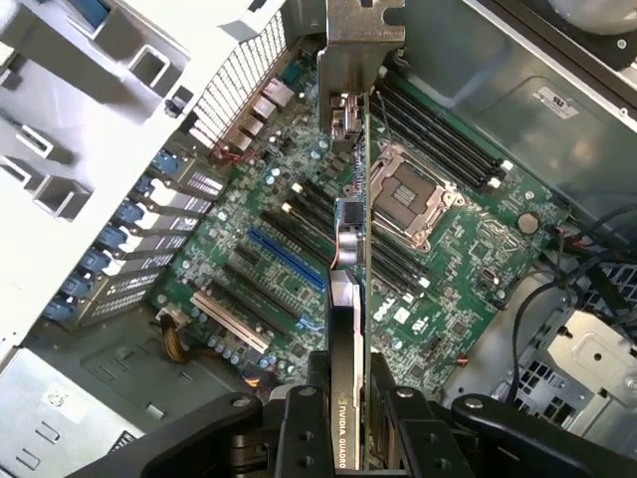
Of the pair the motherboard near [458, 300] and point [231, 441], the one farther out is the motherboard near [458, 300].
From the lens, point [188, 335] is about 378 millimetres away.
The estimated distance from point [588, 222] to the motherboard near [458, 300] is 148 millimetres.
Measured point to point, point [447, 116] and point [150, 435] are 371 millimetres apart.
